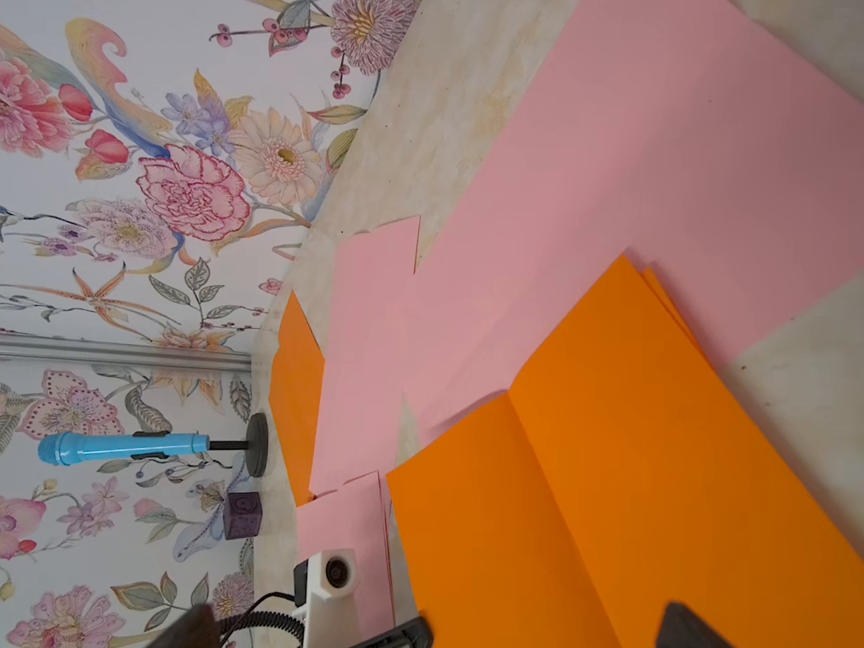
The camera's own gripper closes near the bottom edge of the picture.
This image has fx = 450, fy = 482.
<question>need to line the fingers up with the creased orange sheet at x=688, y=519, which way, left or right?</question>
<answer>From what I can see, right.</answer>
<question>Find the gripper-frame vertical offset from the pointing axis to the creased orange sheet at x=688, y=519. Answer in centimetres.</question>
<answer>Move the gripper 4.1 centimetres down.</answer>
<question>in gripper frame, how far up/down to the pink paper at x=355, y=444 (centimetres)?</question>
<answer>It's 17.9 centimetres down.</answer>
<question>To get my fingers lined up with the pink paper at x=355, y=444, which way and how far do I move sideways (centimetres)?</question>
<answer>Estimate: 9.0 centimetres left.</answer>
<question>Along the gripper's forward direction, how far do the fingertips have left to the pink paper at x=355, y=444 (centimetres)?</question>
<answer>Approximately 33.6 centimetres.</answer>
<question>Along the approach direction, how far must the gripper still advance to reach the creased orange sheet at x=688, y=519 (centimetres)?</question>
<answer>Still 7.9 centimetres.</answer>
